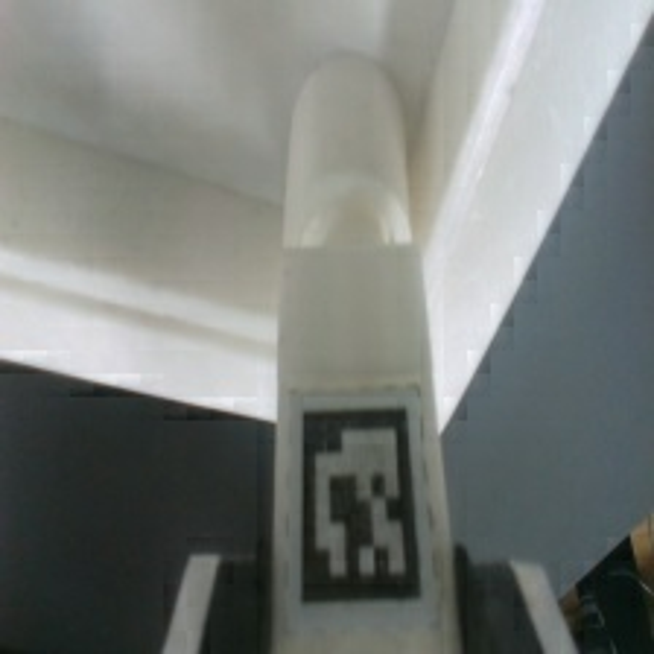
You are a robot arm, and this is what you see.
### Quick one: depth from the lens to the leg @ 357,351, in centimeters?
7.8 cm

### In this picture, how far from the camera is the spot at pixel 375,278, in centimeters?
8.2 cm

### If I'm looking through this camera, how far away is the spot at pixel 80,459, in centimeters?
22.2 cm

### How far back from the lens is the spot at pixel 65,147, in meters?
0.130 m

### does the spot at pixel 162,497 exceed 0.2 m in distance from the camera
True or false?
True

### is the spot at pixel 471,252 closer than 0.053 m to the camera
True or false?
False

